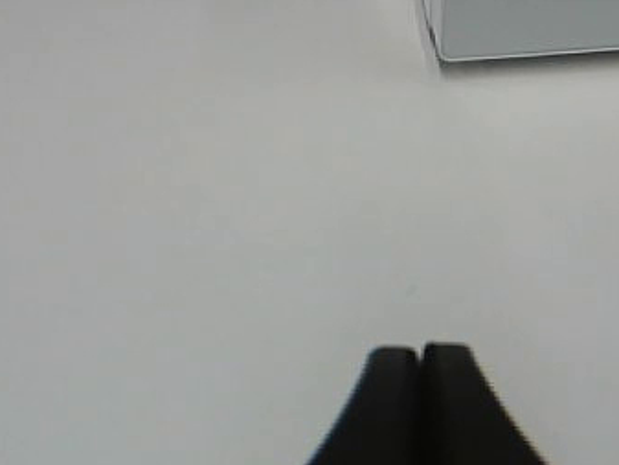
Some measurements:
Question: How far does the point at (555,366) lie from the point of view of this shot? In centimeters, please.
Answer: 40.0 cm

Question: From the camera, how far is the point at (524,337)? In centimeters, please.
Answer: 41.1 cm

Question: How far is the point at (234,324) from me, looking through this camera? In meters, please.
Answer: 0.432 m

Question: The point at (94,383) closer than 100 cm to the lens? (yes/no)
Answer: Yes

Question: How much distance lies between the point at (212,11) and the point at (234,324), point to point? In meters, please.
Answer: 0.243 m

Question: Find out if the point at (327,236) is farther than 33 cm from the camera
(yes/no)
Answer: Yes

